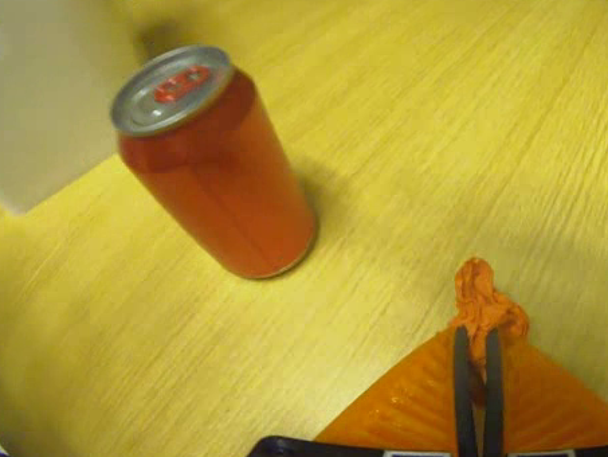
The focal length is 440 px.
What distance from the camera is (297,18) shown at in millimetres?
356

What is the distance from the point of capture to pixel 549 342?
15.3cm

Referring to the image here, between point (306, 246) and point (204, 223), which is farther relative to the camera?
point (306, 246)

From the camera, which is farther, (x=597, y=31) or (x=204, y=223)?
(x=597, y=31)

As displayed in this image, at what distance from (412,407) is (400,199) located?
136 mm

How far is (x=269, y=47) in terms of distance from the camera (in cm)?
33.4

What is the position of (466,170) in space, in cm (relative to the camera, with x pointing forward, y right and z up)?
(21.2, 8.6, 3.5)

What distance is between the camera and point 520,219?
0.19 meters

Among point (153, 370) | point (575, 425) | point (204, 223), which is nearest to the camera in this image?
point (575, 425)

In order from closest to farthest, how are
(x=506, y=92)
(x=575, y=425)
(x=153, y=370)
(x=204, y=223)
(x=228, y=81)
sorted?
1. (x=575, y=425)
2. (x=228, y=81)
3. (x=204, y=223)
4. (x=153, y=370)
5. (x=506, y=92)

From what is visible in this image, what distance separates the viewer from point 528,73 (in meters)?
0.24

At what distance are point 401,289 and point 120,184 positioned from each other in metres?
0.21

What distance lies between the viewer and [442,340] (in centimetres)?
13.3

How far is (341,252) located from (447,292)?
0.183 ft

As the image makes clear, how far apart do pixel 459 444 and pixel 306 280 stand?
5.10 inches

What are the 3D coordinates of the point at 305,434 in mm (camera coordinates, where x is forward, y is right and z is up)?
(165, -9, -99)

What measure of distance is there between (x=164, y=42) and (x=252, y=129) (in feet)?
1.11

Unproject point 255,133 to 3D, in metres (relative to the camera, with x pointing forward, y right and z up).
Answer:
(0.149, -0.018, 0.036)

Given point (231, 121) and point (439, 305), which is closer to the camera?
point (231, 121)

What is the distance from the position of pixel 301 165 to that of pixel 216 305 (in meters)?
0.10

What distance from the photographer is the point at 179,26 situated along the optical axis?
419mm

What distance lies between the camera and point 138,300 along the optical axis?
0.746 feet

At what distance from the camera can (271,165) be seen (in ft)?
0.54
